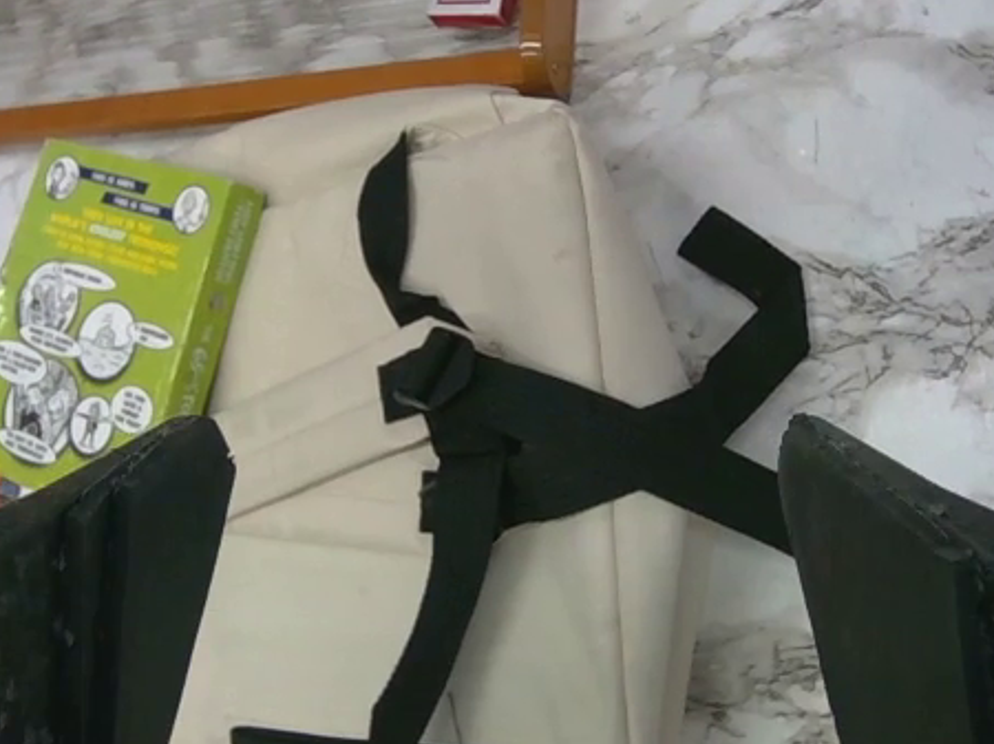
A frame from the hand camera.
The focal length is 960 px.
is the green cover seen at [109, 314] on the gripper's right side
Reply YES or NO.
NO
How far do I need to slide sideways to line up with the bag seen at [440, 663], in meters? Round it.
left 0.03 meters
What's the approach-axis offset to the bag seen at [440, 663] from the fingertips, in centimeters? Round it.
4 centimeters
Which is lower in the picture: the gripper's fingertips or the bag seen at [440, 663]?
the bag seen at [440, 663]
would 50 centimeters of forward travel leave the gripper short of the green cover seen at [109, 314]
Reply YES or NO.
NO
